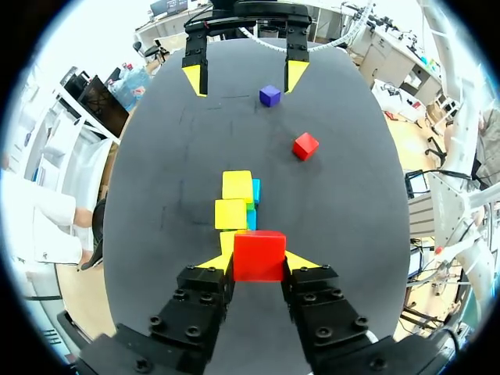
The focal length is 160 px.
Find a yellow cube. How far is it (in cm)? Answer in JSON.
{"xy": [237, 181], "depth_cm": 17.5}
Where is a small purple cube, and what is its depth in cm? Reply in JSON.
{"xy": [269, 95], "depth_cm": 28.0}
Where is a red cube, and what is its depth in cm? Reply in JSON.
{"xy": [259, 249], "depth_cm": 9.3}
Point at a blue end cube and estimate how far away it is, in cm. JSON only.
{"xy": [258, 194], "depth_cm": 23.4}
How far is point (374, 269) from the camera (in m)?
0.22
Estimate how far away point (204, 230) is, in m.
0.25
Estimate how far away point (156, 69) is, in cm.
151.8
